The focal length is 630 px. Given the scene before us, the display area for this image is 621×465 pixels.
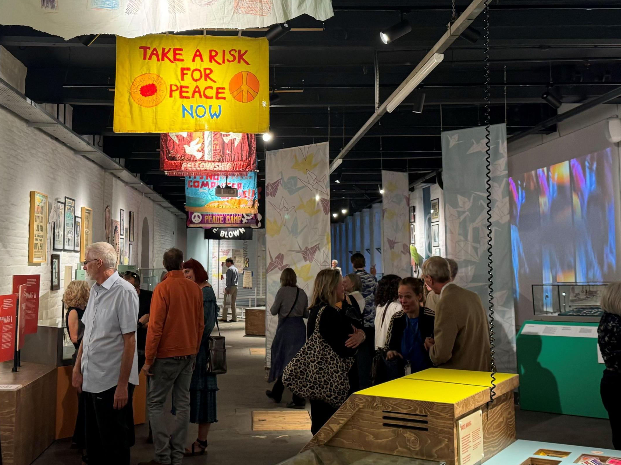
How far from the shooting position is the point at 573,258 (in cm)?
989

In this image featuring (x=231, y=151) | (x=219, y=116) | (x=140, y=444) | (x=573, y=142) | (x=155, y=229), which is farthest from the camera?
(x=155, y=229)

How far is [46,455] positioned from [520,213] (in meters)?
9.05

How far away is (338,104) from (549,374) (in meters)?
4.47

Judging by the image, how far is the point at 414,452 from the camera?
2.48 metres

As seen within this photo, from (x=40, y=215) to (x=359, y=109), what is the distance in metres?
5.75

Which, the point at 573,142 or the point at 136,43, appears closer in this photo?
the point at 136,43

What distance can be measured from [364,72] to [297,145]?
184 inches

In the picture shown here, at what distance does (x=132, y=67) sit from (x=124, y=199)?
10059 millimetres

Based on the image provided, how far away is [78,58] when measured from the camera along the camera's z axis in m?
7.78

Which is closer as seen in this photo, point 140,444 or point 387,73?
point 140,444

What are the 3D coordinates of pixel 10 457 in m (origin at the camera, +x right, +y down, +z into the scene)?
(-2.39, 1.79, 4.86)

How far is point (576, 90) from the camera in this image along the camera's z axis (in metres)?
8.94

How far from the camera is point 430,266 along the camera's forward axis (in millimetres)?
5105

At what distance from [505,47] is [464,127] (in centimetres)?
278

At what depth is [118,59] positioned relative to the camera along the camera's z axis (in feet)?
16.5

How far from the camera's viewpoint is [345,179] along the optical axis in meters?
18.1

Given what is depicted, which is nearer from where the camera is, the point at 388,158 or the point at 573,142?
the point at 573,142

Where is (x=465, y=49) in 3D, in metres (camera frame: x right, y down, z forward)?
(1.90, -2.26, 7.99)

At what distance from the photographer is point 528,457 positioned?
277 cm

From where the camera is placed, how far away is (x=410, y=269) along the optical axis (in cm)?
1551

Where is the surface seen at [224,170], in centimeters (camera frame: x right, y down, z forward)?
(-114, -82, 831)

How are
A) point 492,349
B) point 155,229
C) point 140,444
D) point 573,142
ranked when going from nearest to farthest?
1. point 492,349
2. point 140,444
3. point 573,142
4. point 155,229
